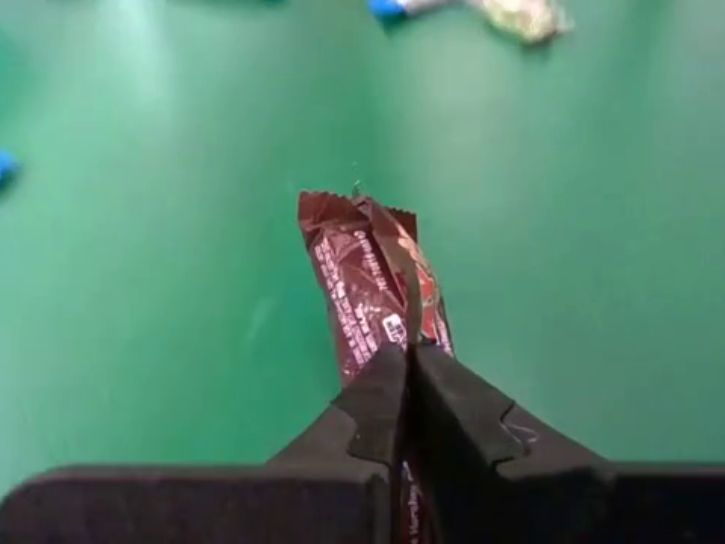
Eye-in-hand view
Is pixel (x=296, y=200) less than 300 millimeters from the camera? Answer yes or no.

yes

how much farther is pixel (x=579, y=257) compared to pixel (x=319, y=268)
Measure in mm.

61

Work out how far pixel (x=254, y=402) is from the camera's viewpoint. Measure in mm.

166

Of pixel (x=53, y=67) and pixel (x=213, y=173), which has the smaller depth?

pixel (x=213, y=173)

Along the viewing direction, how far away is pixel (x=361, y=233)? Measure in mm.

126

